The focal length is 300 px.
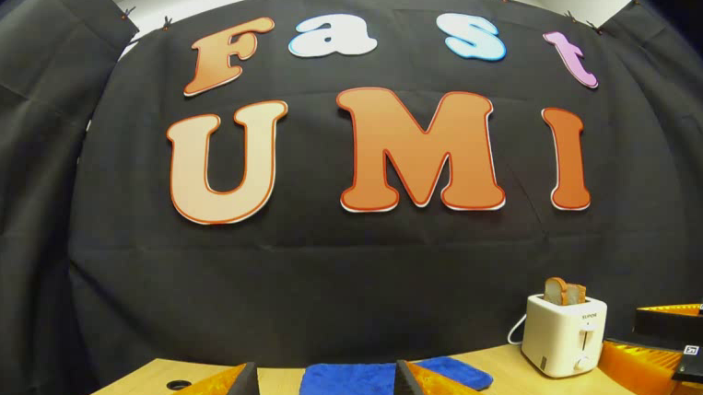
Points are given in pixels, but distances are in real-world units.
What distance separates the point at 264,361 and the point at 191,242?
13.20 inches

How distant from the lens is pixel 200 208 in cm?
55.8

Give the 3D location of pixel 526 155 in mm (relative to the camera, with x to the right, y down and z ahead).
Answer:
(405, -127, 594)

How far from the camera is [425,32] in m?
0.68

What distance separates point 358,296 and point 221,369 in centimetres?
35.8

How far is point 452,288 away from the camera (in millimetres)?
573

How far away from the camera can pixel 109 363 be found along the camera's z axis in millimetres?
457

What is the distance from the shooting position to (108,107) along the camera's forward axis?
0.64 metres

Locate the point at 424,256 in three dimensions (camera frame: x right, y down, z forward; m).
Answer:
(0.150, 0.132, 0.577)

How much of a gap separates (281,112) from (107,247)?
0.55 m

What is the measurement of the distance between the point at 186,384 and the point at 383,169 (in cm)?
62.7

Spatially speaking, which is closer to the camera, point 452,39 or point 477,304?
point 477,304

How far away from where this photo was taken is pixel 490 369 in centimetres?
46.1

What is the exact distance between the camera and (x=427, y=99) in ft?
2.06

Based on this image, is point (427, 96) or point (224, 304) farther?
point (427, 96)

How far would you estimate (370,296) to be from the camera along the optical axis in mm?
560

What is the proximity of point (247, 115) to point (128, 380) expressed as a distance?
0.70 metres

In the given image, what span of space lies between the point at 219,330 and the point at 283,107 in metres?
0.57

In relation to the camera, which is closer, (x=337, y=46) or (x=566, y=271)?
(x=566, y=271)

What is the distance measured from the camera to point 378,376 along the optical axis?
42.1 cm

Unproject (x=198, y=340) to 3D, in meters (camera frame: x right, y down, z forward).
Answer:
(-0.335, 0.348, 0.511)
